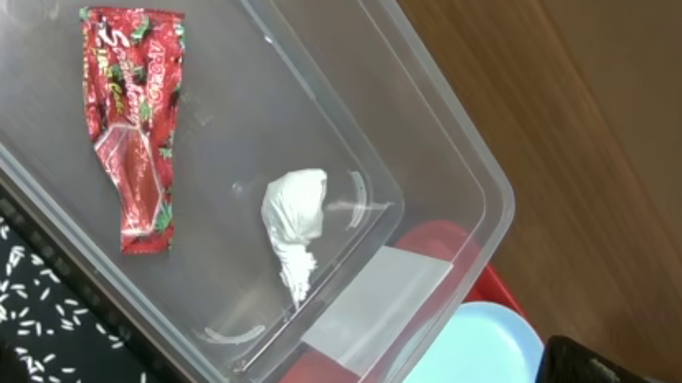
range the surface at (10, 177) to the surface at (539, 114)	43.3 cm
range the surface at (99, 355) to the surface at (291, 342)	11.6 cm
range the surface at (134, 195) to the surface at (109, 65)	7.2 cm
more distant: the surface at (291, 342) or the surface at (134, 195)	the surface at (291, 342)
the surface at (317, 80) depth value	36.0 cm
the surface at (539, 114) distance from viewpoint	49.4 cm
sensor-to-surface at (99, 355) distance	28.4 cm
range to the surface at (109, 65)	27.8 cm
